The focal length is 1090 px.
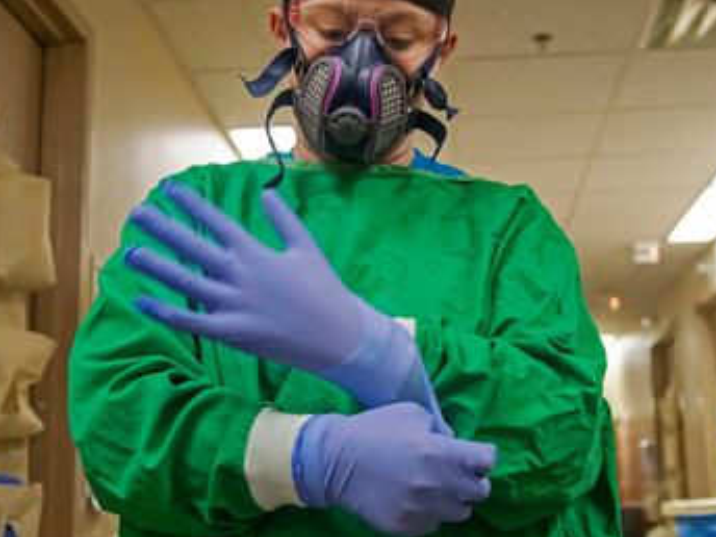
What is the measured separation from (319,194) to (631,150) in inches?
171

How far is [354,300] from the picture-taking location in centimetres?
83

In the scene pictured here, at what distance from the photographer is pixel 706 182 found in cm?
569

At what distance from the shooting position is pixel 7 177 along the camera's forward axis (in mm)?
2251

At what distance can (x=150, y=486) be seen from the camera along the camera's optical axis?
2.68 feet

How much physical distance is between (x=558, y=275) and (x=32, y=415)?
5.15ft

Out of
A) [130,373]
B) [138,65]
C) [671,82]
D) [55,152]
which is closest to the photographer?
[130,373]

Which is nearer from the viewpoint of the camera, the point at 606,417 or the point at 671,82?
the point at 606,417

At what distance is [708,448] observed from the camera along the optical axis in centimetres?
774

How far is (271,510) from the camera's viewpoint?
0.87 m

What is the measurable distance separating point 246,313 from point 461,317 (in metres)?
0.25

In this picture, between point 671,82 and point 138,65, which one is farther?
point 671,82

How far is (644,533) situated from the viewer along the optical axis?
9.69 metres

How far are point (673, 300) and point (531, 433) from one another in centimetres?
809

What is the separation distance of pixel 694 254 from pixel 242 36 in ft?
15.3

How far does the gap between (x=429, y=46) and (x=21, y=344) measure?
1.43m

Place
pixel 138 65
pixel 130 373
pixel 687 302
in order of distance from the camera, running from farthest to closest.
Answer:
pixel 687 302
pixel 138 65
pixel 130 373

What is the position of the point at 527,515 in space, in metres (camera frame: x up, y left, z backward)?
(-0.20, -0.14, -0.89)

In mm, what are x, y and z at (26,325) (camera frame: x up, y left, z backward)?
(-133, 774, -2555)

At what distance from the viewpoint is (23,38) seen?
280cm

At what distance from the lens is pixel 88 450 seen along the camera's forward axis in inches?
33.6

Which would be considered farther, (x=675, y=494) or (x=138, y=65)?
(x=675, y=494)

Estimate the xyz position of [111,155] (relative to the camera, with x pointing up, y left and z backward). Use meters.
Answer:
(0.33, 0.72, -3.19)
